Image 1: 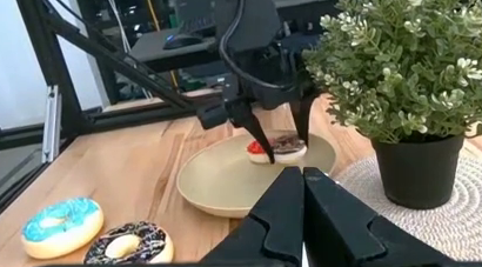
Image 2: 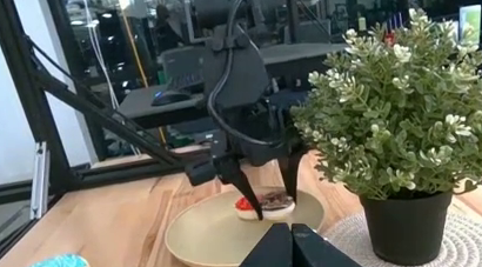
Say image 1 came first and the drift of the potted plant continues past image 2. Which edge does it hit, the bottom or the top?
the bottom

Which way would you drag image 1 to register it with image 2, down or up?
down

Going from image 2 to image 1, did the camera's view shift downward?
yes

